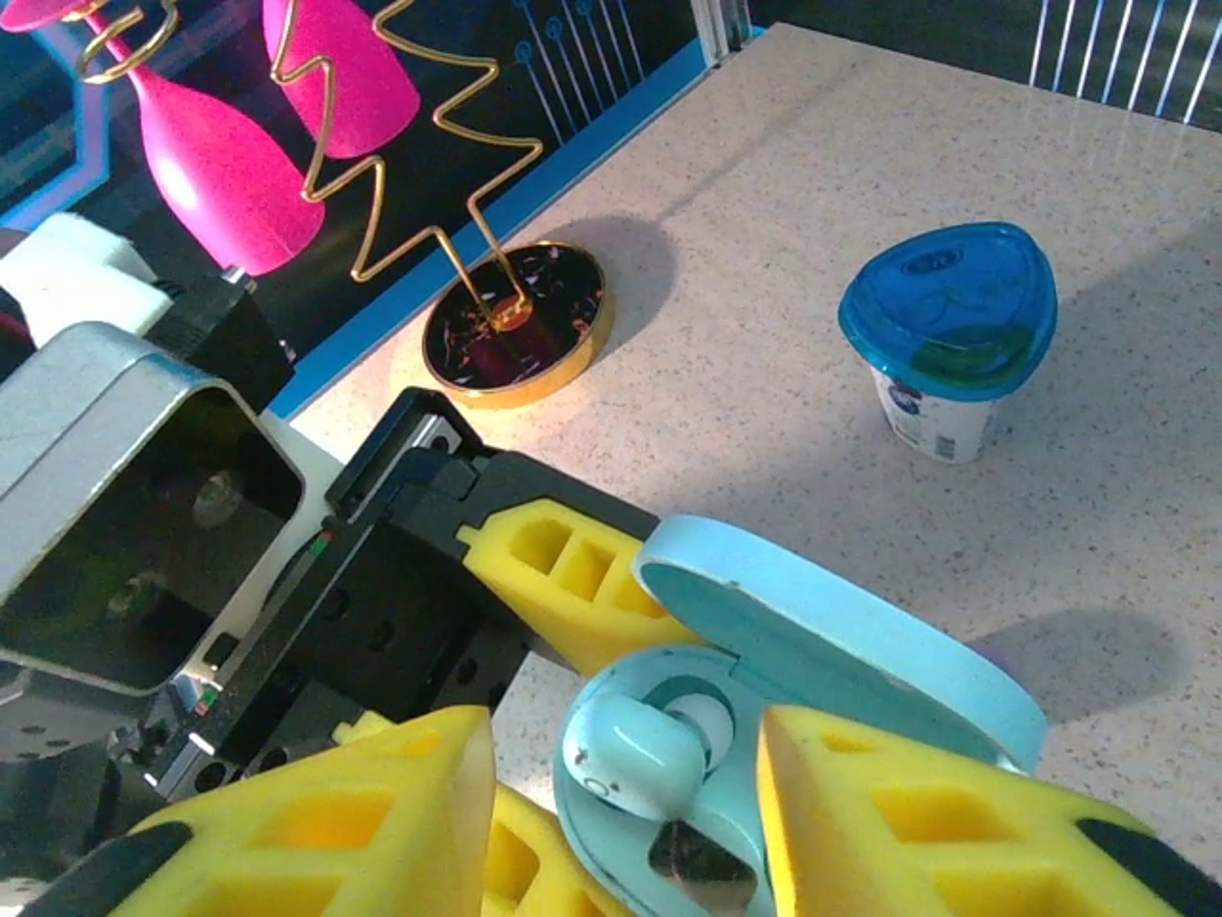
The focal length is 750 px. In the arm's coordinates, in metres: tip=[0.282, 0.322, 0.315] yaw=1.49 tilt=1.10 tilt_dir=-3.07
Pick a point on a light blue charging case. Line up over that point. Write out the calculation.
Light blue charging case: at (770, 663)
Going straight down, the gripper lands at: (656, 772)
Gap right in the image ~ 0.017 m
Gap up in the image ~ 0.018 m
Image right, in the arm's axes = (cos(yaw), sin(yaw)) = (cos(1.49), sin(1.49)) = (0.081, 0.997)
Image up, in the arm's axes = (-sin(yaw), cos(yaw)) = (-0.997, 0.081)
Move = gap right * image right + gap up * image up = 0.017 * (0.081, 0.997) + 0.018 * (-0.997, 0.081) = (-0.017, 0.018) m
Target = tip + move = (0.282, 0.322) + (-0.017, 0.018) = (0.265, 0.340) m
Length of the move = sqrt((-0.017)**2 + 0.018**2) = 0.025 m
Lined up already (within 0.02 m)? 0.025 >= 0.02, so no
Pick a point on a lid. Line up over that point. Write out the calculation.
Lid: at (948, 314)
Going straight down, the gripper lands at: (656, 772)
Gap right in the image ~ 0.105 m
Gap up in the image ~ 0.240 m
Image right, in the arm's axes = (cos(yaw), sin(yaw)) = (cos(1.49), sin(1.49)) = (0.081, 0.997)
Image up, in the arm's axes = (-sin(yaw), cos(yaw)) = (-0.997, 0.081)
Move = gap right * image right + gap up * image up = 0.105 * (0.081, 0.997) + 0.240 * (-0.997, 0.081) = (-0.231, 0.124) m
Target = tip + move = (0.282, 0.322) + (-0.231, 0.124) = (0.051, 0.446) m
Length of the move = sqrt((-0.231)**2 + 0.124**2) = 0.262 m
Lined up already (within 0.02 m)? 0.262 >= 0.02, so no
